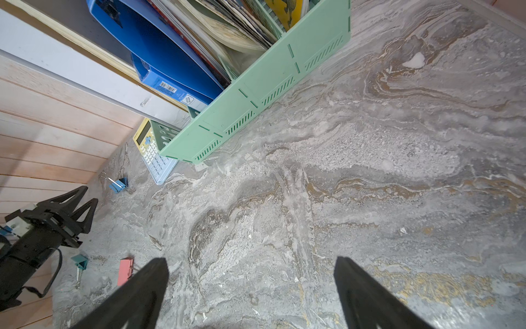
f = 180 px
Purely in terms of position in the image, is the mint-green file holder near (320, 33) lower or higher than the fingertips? higher
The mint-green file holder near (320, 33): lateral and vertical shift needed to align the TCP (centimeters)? 8.6 cm right / 12.0 cm up
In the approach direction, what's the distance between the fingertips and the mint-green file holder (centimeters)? 21.8 cm
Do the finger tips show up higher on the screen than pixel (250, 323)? yes
